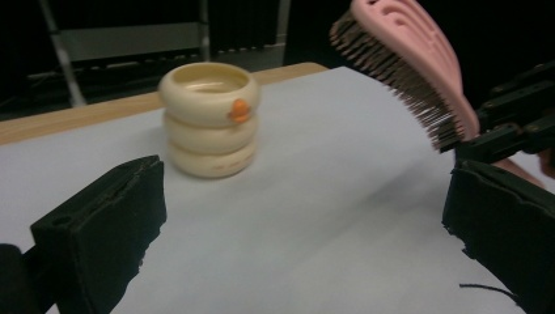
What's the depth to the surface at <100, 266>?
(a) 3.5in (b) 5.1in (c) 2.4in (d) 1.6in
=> c
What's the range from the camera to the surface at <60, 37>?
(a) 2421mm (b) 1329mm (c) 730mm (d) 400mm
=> b
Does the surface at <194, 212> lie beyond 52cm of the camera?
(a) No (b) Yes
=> a
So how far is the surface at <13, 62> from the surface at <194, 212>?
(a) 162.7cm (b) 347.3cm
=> a
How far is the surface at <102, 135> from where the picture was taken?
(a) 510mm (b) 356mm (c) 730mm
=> b
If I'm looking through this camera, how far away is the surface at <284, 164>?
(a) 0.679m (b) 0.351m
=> b
